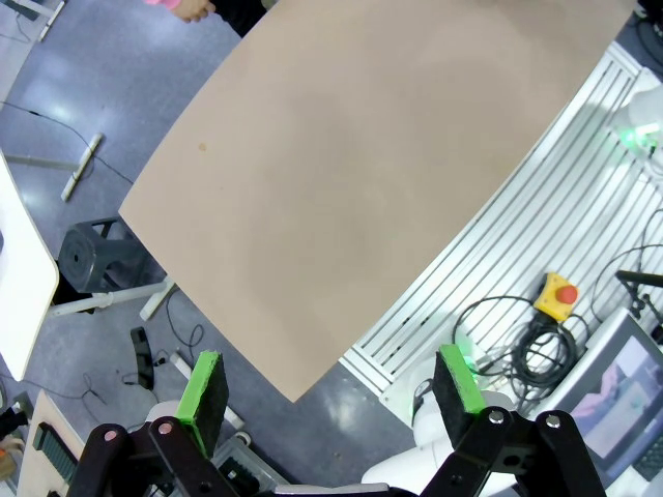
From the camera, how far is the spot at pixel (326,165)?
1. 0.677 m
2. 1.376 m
1. 0.677 m
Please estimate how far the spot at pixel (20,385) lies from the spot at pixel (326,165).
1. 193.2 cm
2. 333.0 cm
2. 333.0 cm
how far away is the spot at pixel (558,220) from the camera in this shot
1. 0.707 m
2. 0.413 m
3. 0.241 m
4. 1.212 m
1. 0.707 m
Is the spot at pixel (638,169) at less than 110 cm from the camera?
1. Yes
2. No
1. Yes
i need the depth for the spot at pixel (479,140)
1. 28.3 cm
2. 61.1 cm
2. 61.1 cm
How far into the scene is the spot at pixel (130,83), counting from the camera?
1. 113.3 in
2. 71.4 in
2. 71.4 in
